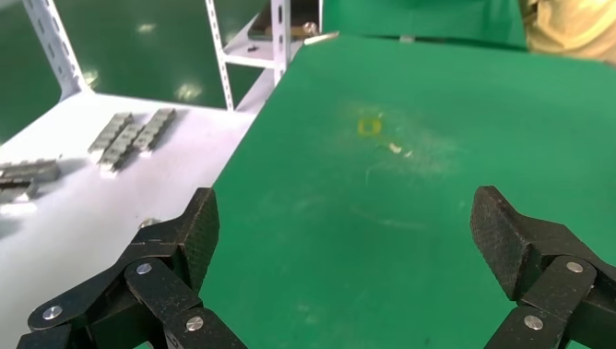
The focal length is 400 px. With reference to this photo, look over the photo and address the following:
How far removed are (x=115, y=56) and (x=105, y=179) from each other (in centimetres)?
235.8

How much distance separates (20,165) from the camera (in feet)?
2.113

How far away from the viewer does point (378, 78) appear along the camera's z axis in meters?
0.647

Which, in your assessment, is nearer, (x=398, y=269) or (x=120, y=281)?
(x=120, y=281)

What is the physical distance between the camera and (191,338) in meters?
0.084

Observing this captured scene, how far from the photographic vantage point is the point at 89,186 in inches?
25.17

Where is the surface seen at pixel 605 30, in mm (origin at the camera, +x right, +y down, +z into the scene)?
(932, -452, 1224)

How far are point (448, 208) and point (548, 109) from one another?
279mm

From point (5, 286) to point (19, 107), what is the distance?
6.979ft

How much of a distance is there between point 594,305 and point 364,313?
271 mm

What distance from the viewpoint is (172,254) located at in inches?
4.54

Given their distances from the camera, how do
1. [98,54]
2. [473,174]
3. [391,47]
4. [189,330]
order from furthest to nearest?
[98,54], [391,47], [473,174], [189,330]

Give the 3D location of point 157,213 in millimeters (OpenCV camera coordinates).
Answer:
(-222, 58, 597)

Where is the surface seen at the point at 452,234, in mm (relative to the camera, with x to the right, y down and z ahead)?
(150, 63, 412)

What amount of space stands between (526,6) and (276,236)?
1.385 m

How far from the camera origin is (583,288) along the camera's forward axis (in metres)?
0.095

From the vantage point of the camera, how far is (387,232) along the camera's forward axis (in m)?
0.417

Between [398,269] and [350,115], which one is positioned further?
[350,115]

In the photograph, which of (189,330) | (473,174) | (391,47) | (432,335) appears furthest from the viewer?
(391,47)

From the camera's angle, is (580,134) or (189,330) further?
(580,134)

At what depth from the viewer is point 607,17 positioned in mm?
1204

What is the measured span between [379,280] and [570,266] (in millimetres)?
281

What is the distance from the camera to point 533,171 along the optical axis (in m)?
0.484
